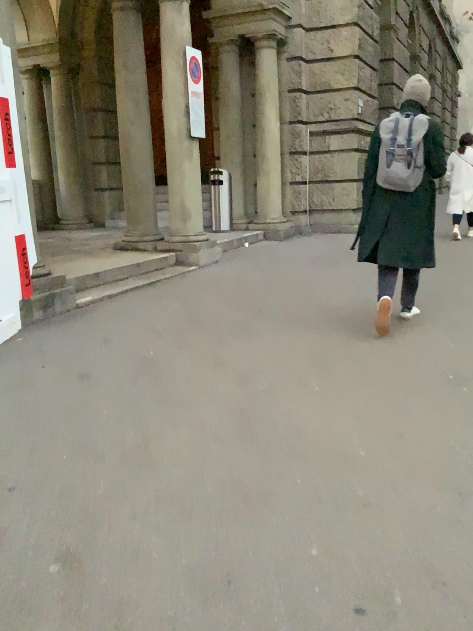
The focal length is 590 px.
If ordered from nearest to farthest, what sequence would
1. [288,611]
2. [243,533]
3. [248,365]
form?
1. [288,611]
2. [243,533]
3. [248,365]

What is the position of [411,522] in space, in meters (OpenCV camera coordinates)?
(0.60, 0.71, 2.05)

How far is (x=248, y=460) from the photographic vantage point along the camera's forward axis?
2.50m

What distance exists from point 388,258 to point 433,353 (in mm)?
764

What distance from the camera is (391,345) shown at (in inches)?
158

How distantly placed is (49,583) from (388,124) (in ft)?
11.5

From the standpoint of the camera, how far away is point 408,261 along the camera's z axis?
4.25 meters

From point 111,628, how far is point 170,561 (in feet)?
0.99

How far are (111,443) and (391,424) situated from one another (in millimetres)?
1303

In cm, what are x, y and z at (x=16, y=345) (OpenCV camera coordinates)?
(-153, 21, 417)

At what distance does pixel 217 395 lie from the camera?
320 cm

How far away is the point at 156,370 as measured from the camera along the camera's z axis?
11.8ft

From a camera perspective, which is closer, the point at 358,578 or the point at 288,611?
the point at 288,611

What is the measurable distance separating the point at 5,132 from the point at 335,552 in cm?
367

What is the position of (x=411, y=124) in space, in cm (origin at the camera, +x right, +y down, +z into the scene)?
(120, -131, 403)

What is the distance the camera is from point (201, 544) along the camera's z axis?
6.41 ft

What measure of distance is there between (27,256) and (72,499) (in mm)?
2828

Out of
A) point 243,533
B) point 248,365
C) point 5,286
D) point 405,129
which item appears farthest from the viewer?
point 5,286

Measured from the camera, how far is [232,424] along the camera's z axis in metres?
2.86

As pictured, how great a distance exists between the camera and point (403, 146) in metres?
4.06

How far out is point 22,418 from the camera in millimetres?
2972

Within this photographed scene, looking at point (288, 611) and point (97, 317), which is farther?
point (97, 317)

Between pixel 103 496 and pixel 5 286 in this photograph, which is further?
pixel 5 286
